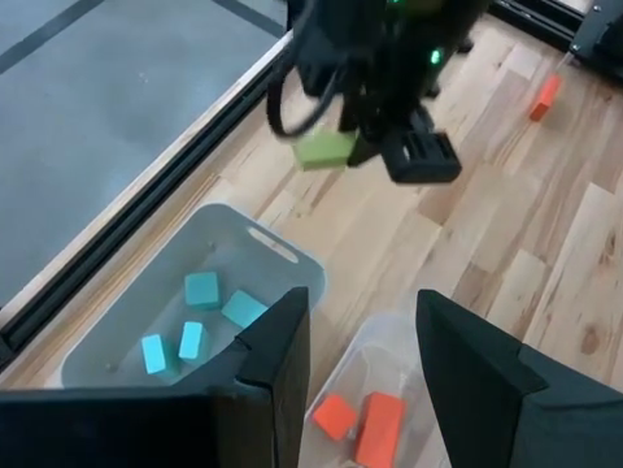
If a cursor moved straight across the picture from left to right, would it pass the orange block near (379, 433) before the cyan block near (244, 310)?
No
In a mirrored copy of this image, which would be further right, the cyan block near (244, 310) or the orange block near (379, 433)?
The cyan block
